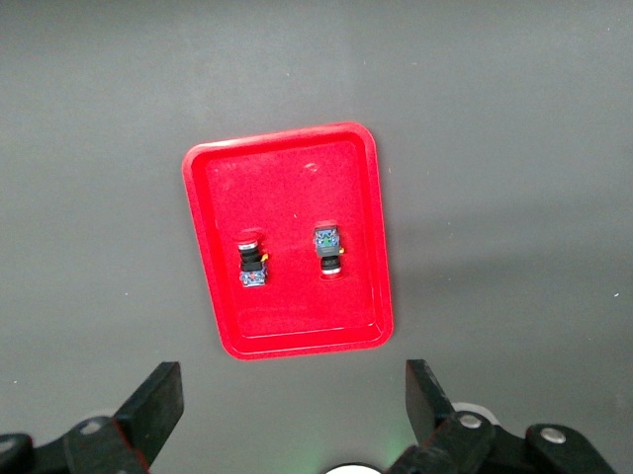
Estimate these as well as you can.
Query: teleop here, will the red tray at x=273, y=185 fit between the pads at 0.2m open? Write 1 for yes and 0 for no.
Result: 0
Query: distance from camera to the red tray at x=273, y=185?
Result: Somewhere near 0.550m.
